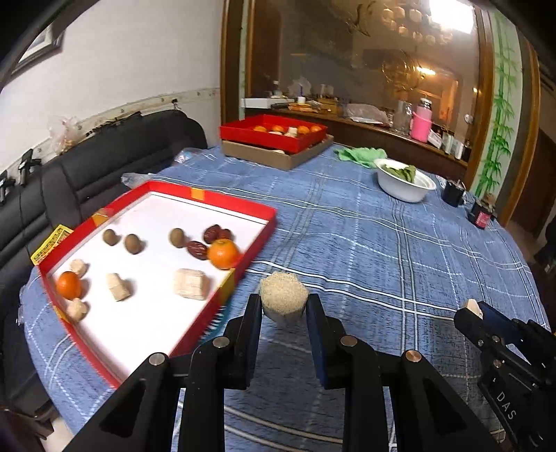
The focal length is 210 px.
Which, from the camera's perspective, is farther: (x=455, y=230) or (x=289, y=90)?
(x=289, y=90)

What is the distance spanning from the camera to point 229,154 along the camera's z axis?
512 millimetres

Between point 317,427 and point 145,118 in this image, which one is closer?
point 317,427

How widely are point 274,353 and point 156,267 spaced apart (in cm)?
16.0

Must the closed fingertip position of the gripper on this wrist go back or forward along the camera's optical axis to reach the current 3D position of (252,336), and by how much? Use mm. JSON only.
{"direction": "back", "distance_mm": 46}

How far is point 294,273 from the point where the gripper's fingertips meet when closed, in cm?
10.3

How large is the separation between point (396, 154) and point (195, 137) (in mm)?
1164

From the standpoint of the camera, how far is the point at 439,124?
66.9 centimetres

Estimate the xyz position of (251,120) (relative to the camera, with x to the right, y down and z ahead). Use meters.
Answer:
(-0.090, -0.407, 0.604)

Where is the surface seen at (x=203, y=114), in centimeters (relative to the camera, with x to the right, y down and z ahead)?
(-57.9, -101.1, 133.5)

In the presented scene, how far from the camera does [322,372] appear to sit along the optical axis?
6.8cm

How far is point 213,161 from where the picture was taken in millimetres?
486

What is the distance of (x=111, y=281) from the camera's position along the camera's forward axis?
0.161m

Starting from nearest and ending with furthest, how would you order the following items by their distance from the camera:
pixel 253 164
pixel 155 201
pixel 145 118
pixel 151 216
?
pixel 151 216 < pixel 155 201 < pixel 253 164 < pixel 145 118

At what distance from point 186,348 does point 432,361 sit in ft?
0.736

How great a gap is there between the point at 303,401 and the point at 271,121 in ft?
2.463

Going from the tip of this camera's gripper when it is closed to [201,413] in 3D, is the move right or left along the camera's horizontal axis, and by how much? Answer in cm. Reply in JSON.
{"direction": "left", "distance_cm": 2.2}

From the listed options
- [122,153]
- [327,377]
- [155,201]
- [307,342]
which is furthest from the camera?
[122,153]

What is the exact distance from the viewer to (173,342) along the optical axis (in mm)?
154

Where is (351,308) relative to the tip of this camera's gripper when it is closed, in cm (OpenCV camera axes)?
(7.1, 2.6, 6.6)

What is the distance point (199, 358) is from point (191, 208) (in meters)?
0.289

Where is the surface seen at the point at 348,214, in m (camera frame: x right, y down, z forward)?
(0.111, -0.052, 0.330)

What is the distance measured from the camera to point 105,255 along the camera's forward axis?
0.713 ft

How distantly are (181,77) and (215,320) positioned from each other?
165.9 cm

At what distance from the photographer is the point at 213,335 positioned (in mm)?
170

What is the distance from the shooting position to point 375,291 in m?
0.213

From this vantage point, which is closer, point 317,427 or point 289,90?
point 317,427
